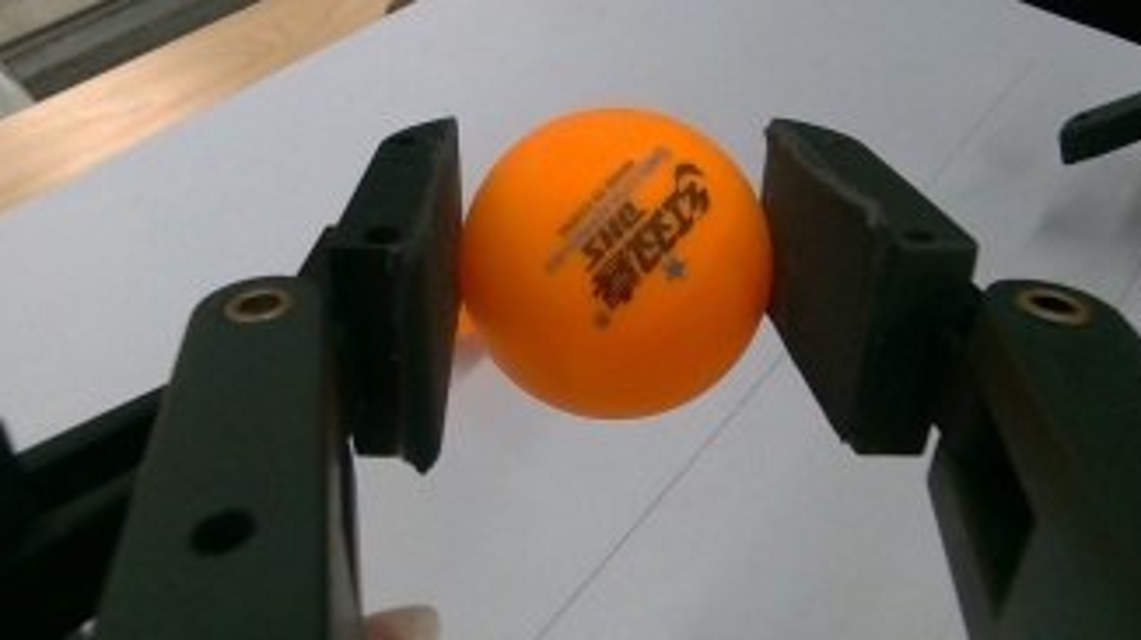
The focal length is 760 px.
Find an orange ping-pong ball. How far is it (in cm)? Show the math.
Position in the image: (617, 232)
Edge pixels: (478, 331), (753, 194)
Size in pixels = sqrt((753 - 478)^2 + (331 - 194)^2) = 307 px
True size ≈ 4.4 cm
Depth = focal length * true size / size in pixels = 760 * 4.4 / 307 = 10.9 cm
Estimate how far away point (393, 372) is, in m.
0.09
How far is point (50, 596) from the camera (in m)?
0.06
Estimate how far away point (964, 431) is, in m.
0.08
